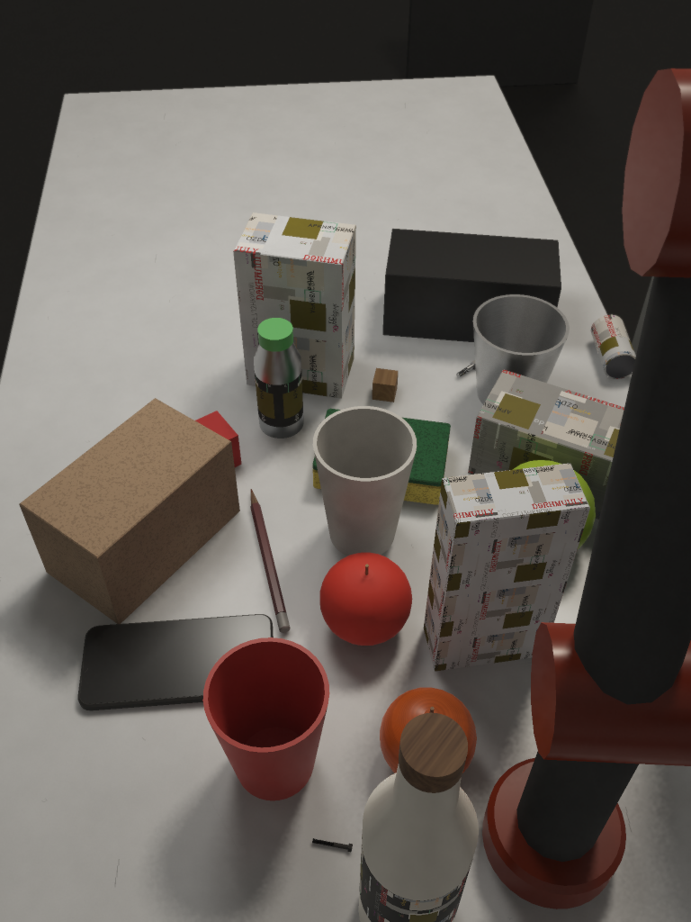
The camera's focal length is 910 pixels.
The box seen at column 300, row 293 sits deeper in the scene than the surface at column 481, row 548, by 22 cm.
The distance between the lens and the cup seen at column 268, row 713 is 64 cm.
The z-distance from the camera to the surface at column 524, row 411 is 77 cm.
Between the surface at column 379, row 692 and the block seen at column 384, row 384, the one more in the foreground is the surface at column 379, row 692.
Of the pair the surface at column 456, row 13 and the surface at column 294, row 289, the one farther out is the surface at column 456, row 13.
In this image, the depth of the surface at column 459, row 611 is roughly 63 cm.
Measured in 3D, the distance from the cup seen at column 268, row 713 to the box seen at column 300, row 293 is 36 cm.
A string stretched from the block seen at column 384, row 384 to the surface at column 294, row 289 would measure 13 cm.
